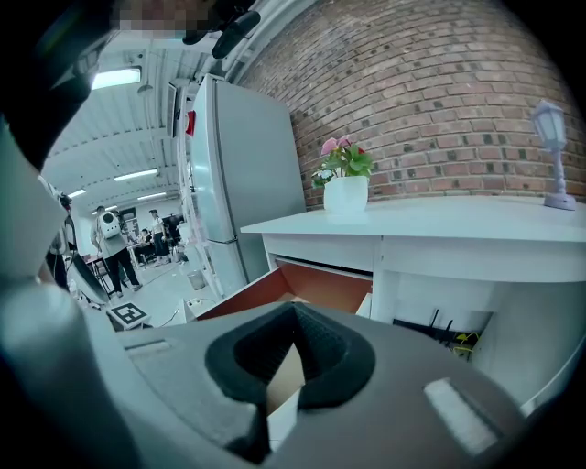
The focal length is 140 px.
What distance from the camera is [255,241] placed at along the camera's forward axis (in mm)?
646

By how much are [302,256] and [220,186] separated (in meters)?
0.461

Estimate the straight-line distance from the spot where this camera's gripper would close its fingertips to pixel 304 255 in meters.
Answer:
0.208

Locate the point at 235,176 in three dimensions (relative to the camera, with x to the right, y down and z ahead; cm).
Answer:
(-24.7, -26.5, 57.1)

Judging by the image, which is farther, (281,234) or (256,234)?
(256,234)

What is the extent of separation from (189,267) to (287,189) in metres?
2.986

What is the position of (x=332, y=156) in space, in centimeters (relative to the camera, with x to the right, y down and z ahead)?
(7.6, -14.4, 22.6)

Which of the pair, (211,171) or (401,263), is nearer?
(401,263)

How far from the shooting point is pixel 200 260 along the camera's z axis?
1.744 m

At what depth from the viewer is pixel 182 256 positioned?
320.7 cm

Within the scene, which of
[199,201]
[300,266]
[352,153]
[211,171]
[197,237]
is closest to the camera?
[352,153]

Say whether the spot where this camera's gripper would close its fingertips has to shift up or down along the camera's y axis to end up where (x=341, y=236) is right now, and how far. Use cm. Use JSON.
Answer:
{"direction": "up", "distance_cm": 5.1}

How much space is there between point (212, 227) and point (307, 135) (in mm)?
826

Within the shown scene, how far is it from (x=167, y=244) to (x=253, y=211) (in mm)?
4541

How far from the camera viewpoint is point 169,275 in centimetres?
229.3

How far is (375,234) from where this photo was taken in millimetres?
134

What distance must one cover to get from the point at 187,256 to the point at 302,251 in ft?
7.256

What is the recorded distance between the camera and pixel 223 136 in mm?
510

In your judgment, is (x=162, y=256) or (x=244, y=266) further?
(x=162, y=256)

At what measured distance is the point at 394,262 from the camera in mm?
177

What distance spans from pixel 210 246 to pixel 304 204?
2.221 ft

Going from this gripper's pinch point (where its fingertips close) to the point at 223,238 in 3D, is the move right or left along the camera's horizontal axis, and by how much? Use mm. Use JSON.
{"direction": "left", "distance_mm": 283}

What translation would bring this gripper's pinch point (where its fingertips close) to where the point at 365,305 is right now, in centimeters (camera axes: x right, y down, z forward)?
(13.9, 7.1, 10.6)

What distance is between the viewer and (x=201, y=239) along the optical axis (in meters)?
0.941

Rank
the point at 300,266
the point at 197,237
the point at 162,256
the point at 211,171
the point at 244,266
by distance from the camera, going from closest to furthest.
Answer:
the point at 300,266 < the point at 211,171 < the point at 244,266 < the point at 197,237 < the point at 162,256

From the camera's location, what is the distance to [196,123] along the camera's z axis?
0.541 meters

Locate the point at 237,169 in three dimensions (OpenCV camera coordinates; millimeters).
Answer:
(-242, -298, 573)
